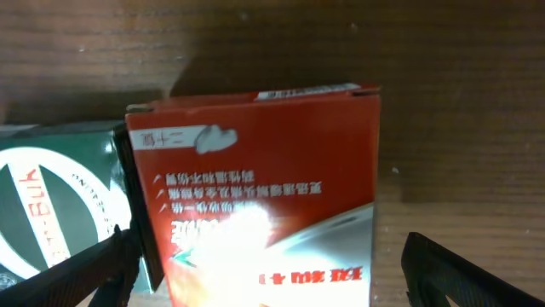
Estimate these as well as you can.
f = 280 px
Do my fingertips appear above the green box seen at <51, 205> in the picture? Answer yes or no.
No.

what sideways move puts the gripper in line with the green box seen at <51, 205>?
Left by 0.074 m.

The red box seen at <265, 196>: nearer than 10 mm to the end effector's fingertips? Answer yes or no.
No.

